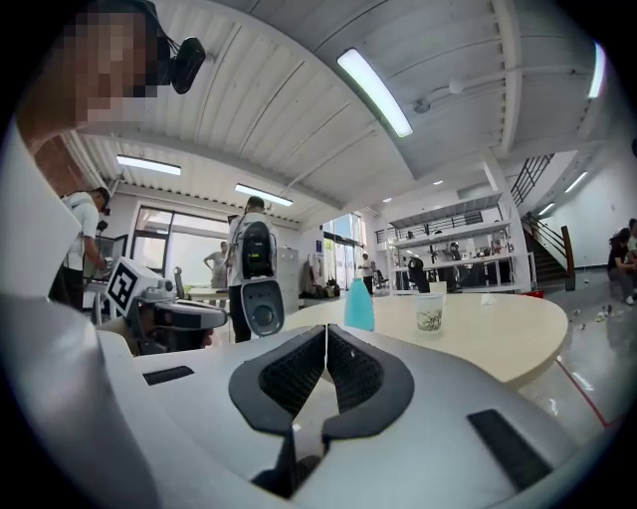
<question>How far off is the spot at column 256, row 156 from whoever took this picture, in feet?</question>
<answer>7.1</answer>
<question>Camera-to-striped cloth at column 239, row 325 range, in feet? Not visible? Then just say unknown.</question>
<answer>unknown</answer>
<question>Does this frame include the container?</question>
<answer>yep</answer>
